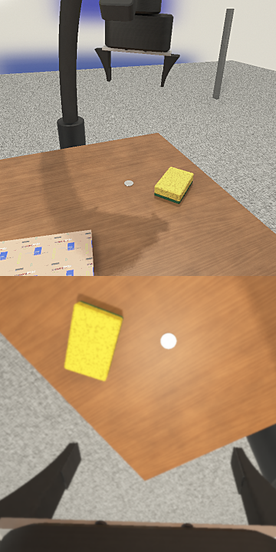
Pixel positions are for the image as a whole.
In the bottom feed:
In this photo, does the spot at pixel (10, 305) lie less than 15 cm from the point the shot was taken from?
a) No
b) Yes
a
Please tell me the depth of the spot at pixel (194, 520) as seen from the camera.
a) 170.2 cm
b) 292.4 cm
a
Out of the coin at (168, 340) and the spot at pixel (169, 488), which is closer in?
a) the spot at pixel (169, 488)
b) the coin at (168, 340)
b
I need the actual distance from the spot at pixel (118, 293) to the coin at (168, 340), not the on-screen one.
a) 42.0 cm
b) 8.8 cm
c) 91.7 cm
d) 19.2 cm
b
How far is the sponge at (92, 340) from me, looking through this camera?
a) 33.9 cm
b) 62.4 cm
a
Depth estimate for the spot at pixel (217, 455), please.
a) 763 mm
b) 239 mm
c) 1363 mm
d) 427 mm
c
